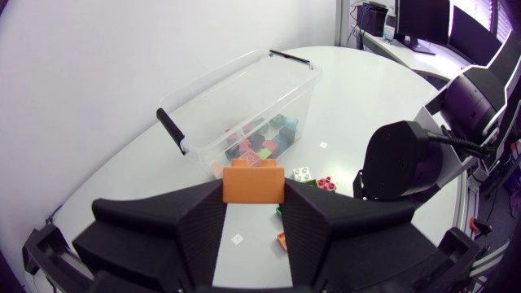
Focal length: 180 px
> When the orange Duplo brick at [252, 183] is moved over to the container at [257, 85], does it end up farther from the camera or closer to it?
Farther.
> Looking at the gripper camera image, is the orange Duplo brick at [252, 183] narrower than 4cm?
Yes.
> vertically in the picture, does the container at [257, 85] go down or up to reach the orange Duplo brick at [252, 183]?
Down.
